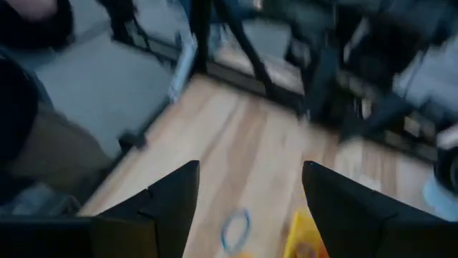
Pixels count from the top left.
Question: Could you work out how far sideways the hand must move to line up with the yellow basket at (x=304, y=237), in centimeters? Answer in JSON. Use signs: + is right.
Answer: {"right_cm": 11.8}

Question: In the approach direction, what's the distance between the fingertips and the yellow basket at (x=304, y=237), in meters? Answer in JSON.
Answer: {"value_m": 0.211}

